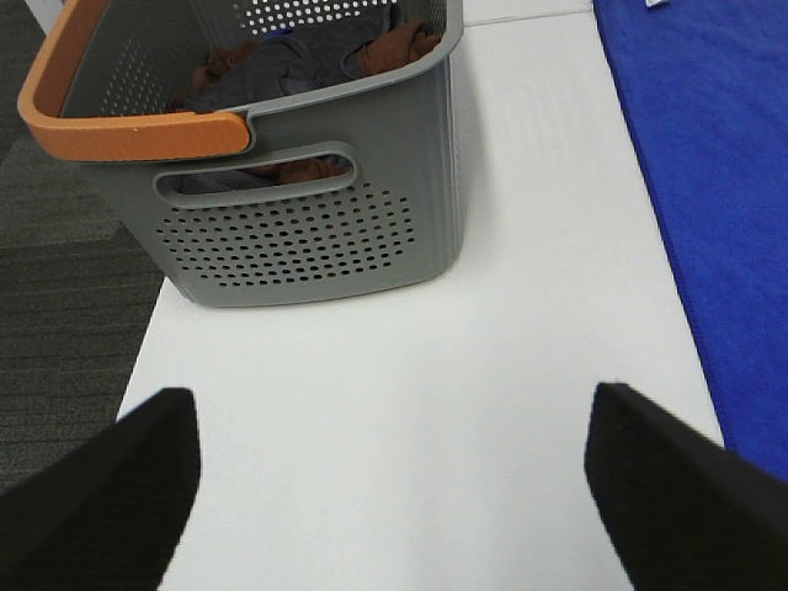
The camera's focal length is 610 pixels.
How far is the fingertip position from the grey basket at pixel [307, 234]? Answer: Around 29.1 cm, I'd say.
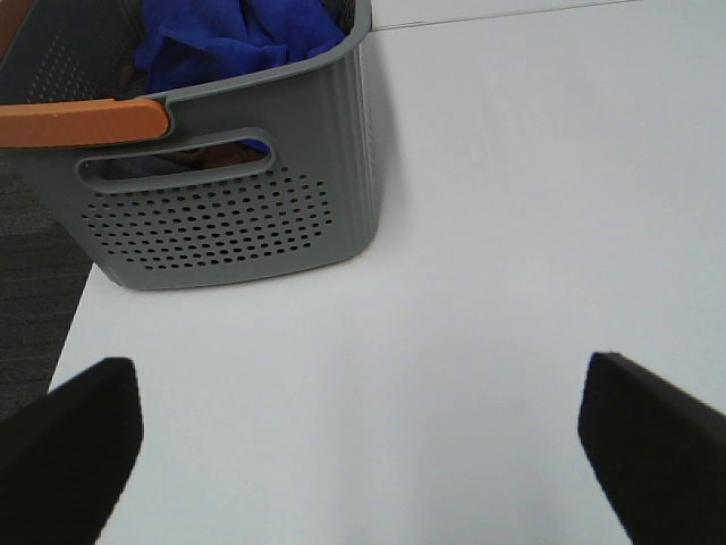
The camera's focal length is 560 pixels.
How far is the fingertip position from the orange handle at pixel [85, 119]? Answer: Around 25.9 cm, I'd say.
